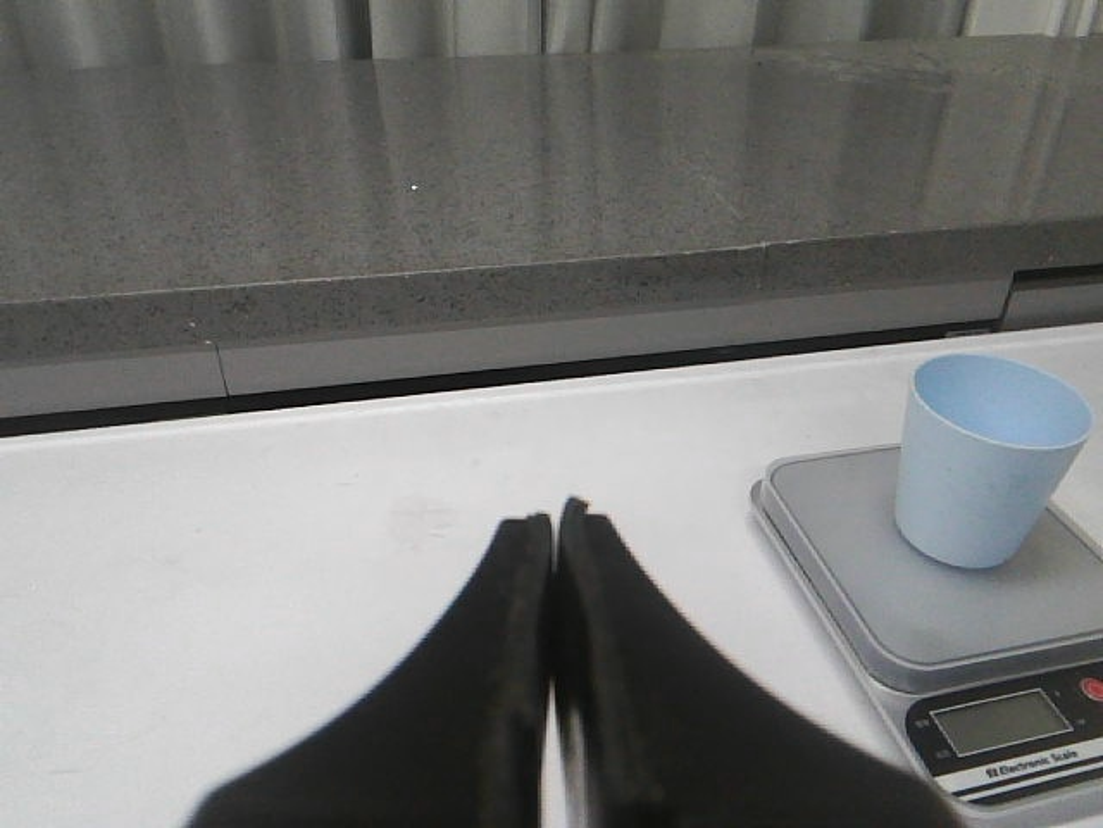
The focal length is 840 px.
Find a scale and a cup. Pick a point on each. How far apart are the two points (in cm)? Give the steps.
Scale: at (978, 663), depth ≈ 36.5 cm
Cup: at (955, 466), depth ≈ 37.3 cm
Gap across the image ≈ 8.3 cm
Depth gap = 37.3 - 36.5 = 0.8 cm
Total distance = sqrt(gap across the image^2 + depth gap^2) = sqrt(8.3^2 + 0.8^2) = 8.3 cm
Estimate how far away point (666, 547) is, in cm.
47.3
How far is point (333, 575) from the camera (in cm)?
45.5
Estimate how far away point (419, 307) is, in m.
0.559
